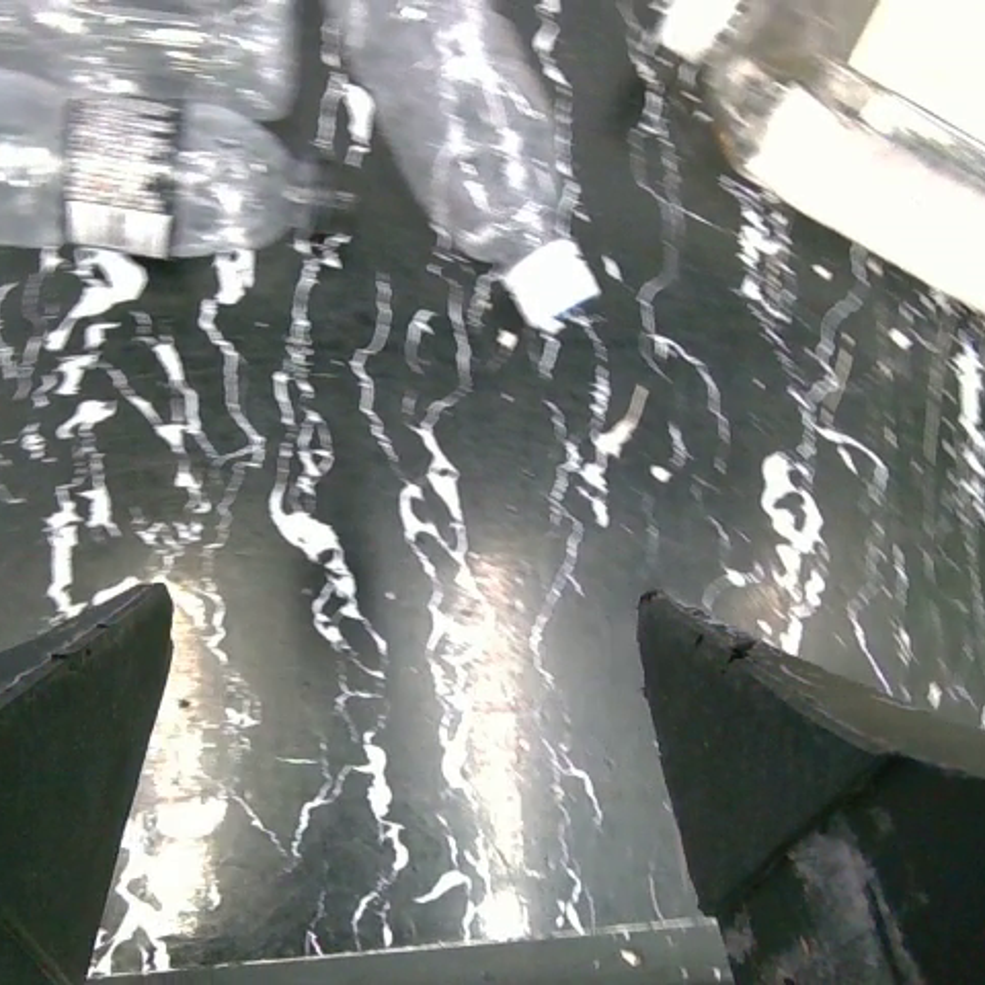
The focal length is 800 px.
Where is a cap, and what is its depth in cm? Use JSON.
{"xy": [553, 278], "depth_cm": 31.3}
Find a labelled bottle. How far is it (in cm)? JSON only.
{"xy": [35, 169], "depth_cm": 27.9}
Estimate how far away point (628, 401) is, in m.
0.357
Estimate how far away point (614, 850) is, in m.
0.342
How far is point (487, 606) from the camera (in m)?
0.344
